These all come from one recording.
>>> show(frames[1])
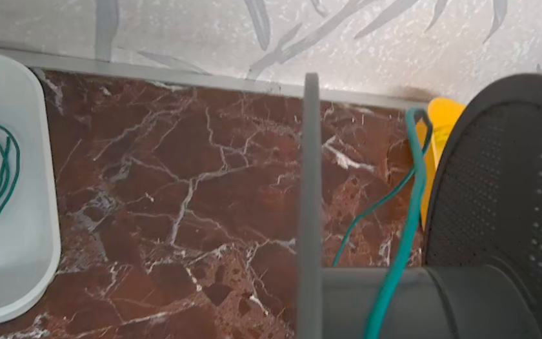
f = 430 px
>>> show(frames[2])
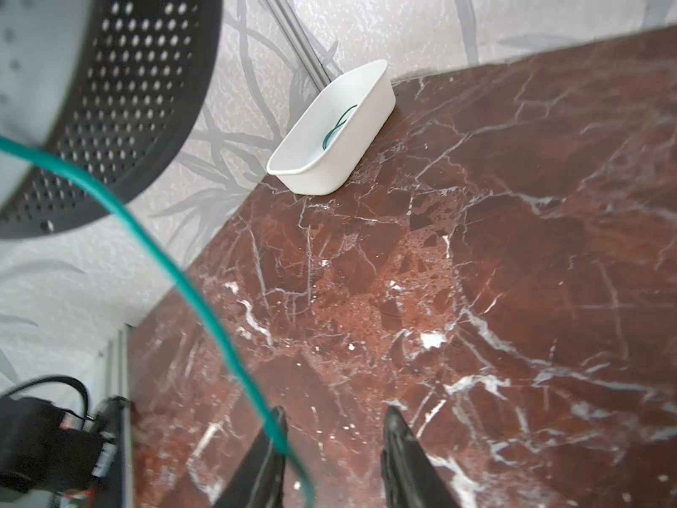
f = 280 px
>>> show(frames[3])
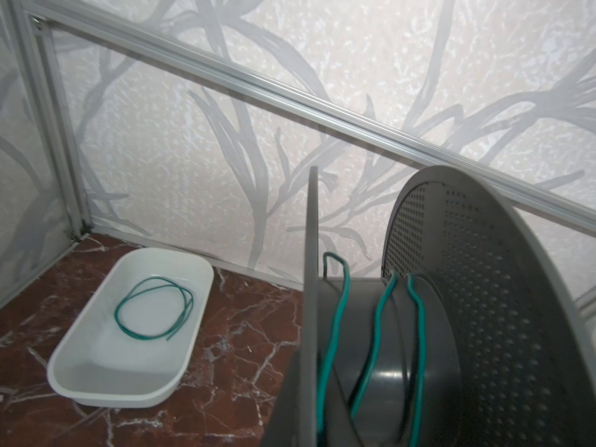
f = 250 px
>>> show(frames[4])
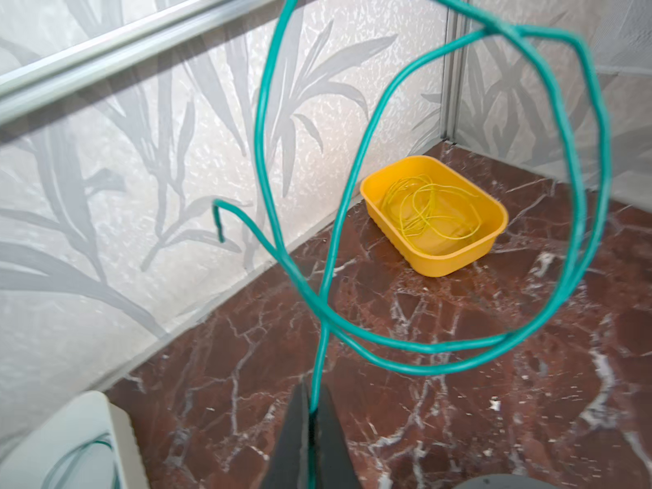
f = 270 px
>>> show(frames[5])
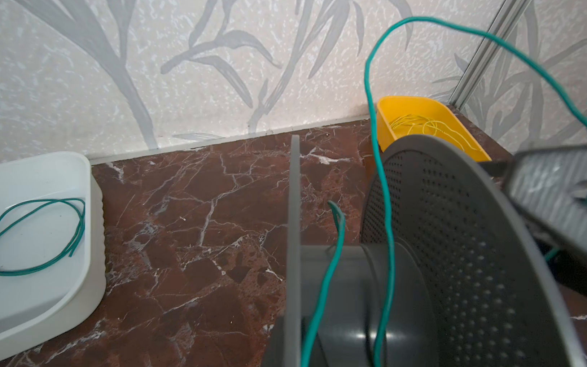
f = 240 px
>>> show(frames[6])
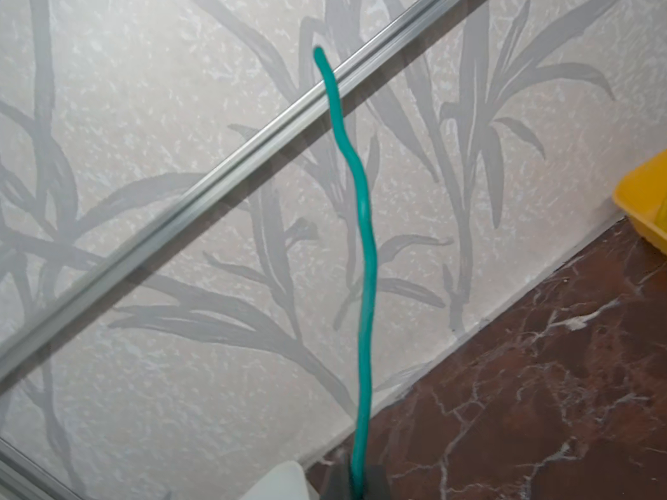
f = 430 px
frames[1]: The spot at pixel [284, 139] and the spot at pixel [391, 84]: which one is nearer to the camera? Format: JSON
{"result": "spot at pixel [284, 139]"}
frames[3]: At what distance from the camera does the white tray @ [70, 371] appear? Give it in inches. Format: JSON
{"result_in": 14.2}
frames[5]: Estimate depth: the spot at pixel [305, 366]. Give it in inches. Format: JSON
{"result_in": 2.6}
